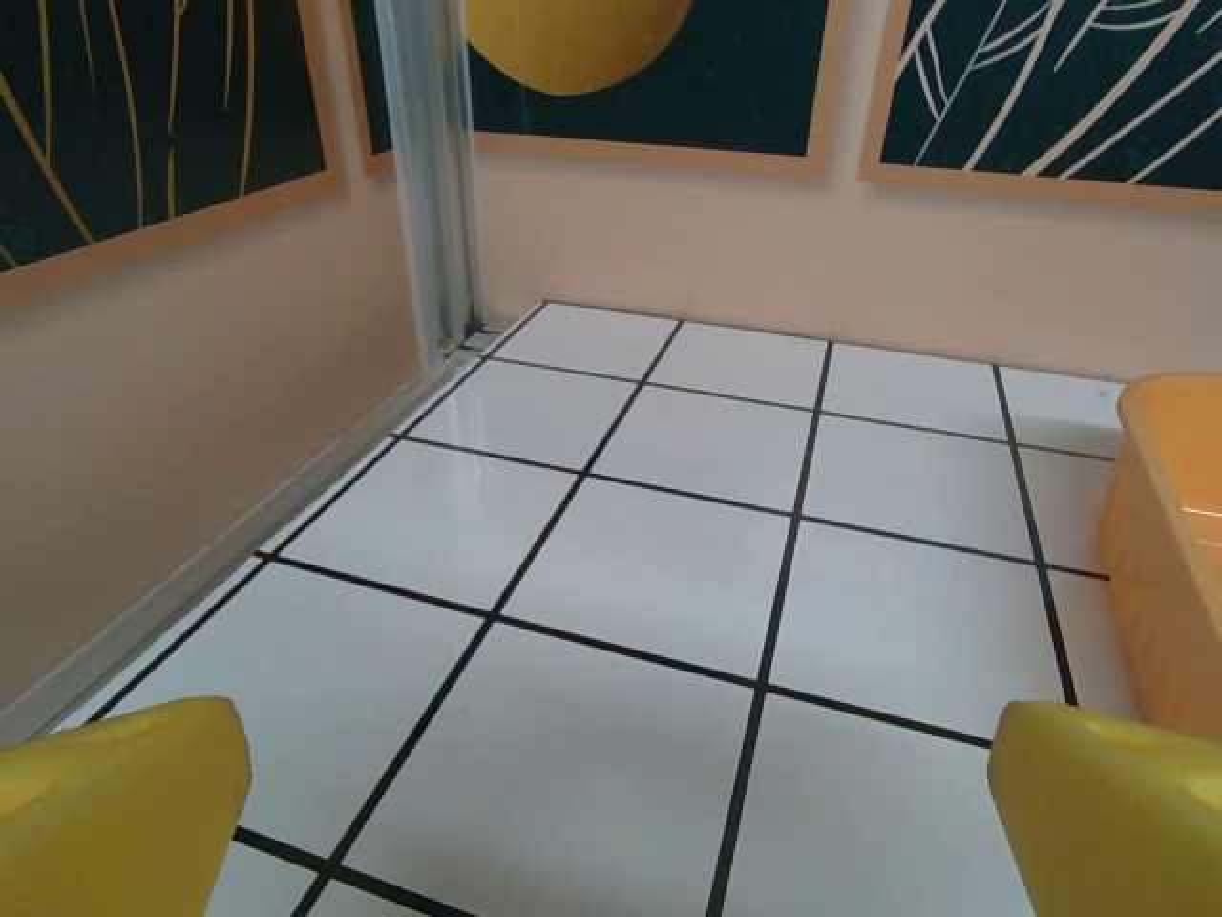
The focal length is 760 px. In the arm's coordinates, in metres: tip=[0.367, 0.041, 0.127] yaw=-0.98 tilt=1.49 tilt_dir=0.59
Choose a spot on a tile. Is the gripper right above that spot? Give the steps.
Tile: at (566, 784)
Where the gripper would land: below the picture
Offset right in the picture ≈ -0.011 m
Offset up in the picture ≈ 0.079 m
Picture right, in the arm's axes = (cos(yaw), sin(yaw)) = (cos(-0.98), sin(-0.98)) = (0.557, -0.830)
Picture up, in the arm's axes = (-sin(yaw), cos(yaw)) = (0.830, 0.557)
Move = offset right × picture right + offset up × picture up = -0.011 × (0.557, -0.830) + 0.079 × (0.830, 0.557) = (0.059, 0.053) m
New position = tip + move = (0.367, 0.041) + (0.059, 0.053) = (0.426, 0.094) m
Length of the move = √(0.059² + 0.053²) = 0.079 m
Lined up (within 0.02 m)? 0.079 ≥ 0.02, so no
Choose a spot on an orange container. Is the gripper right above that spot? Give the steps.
Orange container: at (1159, 526)
Where the gripper would land: below the picture
Offset right in the picture ≈ 0.171 m
Offset up in the picture ≈ 0.127 m
Picture right, in the arm's axes = (cos(yaw), sin(yaw)) = (cos(-0.98), sin(-0.98)) = (0.557, -0.830)
Picture up, in the arm's axes = (-sin(yaw), cos(yaw)) = (0.830, 0.557)
Move = offset right × picture right + offset up × picture up = 0.171 × (0.557, -0.830) + 0.127 × (0.830, 0.557) = (0.201, -0.071) m
New position = tip + move = (0.367, 0.041) + (0.201, -0.071) = (0.568, -0.030) m
Length of the move = √(0.201² + (-0.071)²) = 0.213 m
Lined up (within 0.02 m)? 0.213 ≥ 0.02, so no
